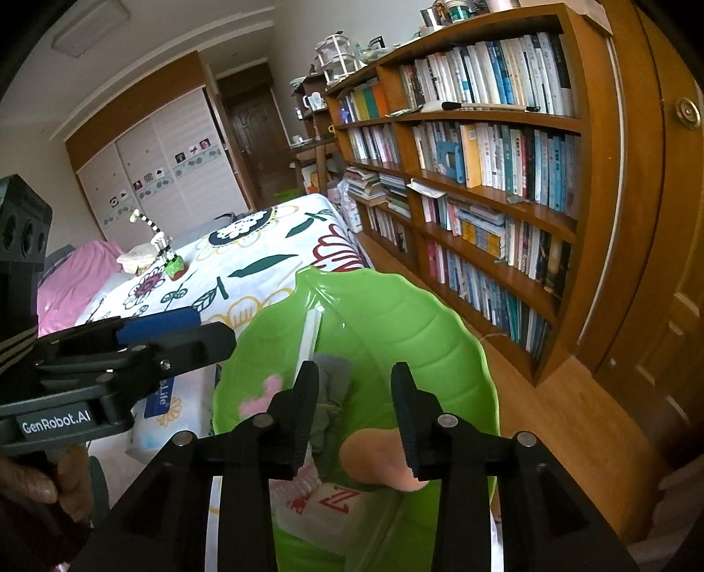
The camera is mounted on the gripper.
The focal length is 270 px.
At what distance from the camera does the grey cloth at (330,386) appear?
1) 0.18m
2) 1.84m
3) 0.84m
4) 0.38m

1)

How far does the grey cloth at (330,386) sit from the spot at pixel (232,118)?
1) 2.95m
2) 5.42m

2)

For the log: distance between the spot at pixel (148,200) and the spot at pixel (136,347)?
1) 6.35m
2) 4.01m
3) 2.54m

2)

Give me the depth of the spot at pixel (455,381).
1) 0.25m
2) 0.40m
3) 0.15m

3)

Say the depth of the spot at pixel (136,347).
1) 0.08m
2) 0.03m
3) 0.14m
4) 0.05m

1)

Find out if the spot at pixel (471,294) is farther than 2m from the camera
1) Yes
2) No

2)

